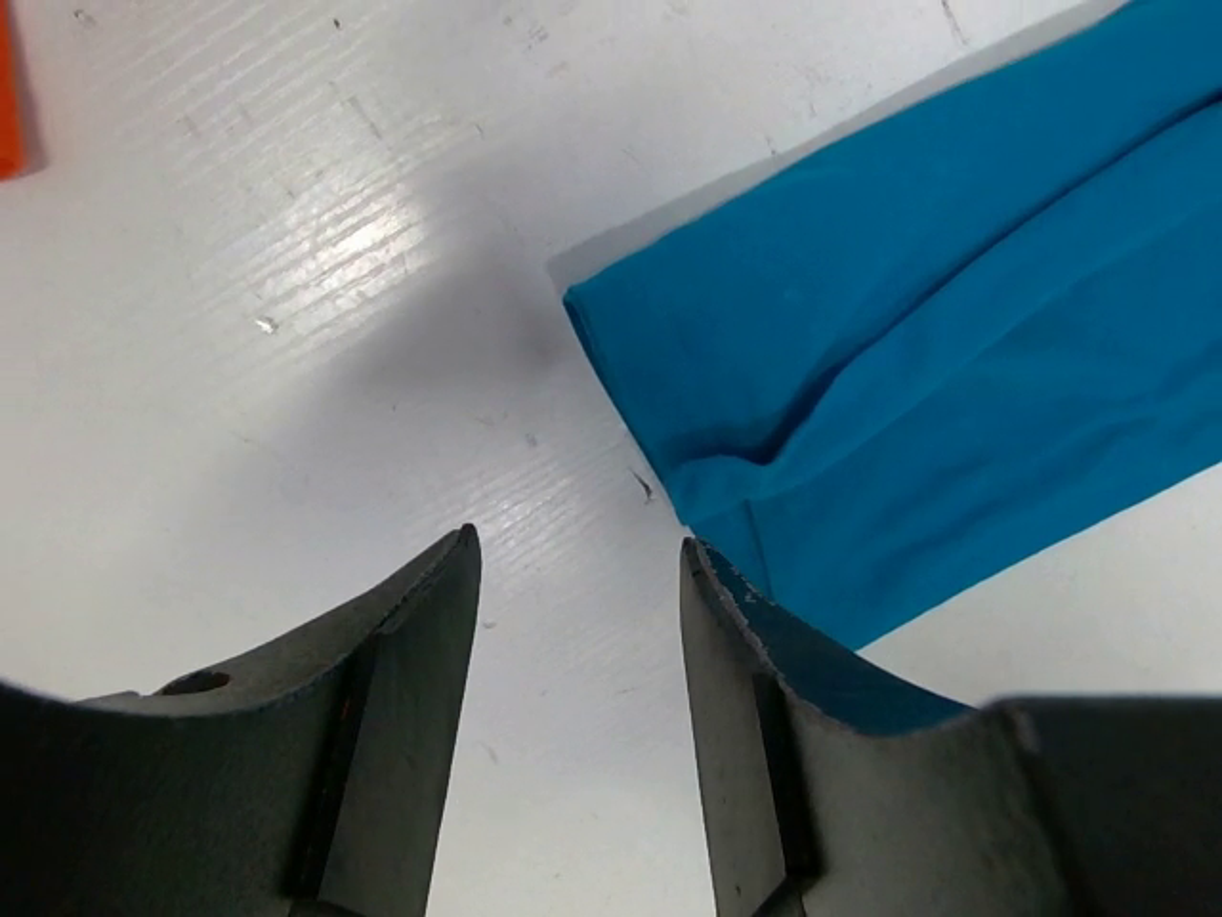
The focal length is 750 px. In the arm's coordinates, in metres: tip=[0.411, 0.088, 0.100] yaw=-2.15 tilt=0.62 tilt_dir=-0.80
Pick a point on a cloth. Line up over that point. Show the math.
Cloth: pixel (927, 354)
Spot straight below the gripper: (546, 441)
Gap right in the picture ≈ 0.115 m
Gap up in the picture ≈ 0.029 m
Picture right, in the arm's axes = (cos(yaw), sin(yaw)) = (cos(-2.15), sin(-2.15)) = (-0.547, -0.837)
Picture up, in the arm's axes = (-sin(yaw), cos(yaw)) = (0.837, -0.547)
Move = gap right * picture right + gap up * picture up = 0.115 * (-0.547, -0.837) + 0.029 * (0.837, -0.547) = (-0.039, -0.112) m
Goal = tip + move = (0.411, 0.088) + (-0.039, -0.112) = (0.372, -0.024) m
Distance to move = sqrt((-0.039)^2 + (-0.112)^2) = 0.119 m
Lined up to begin with (within 0.02 m)? 0.119 >= 0.02, so no
